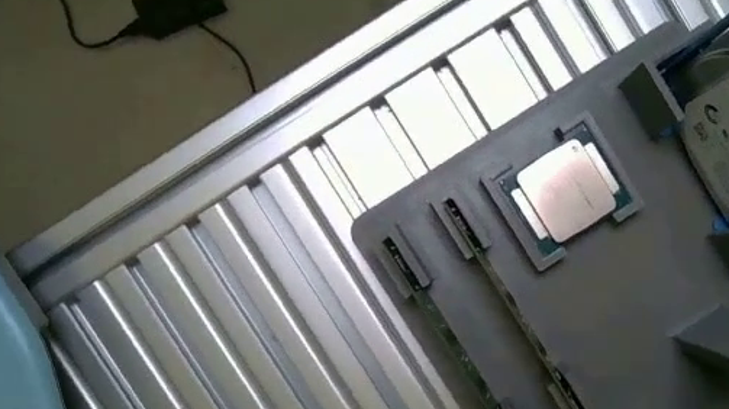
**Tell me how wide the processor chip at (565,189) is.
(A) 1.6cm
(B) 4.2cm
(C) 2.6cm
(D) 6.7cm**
B

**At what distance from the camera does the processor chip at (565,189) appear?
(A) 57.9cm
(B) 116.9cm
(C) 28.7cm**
C

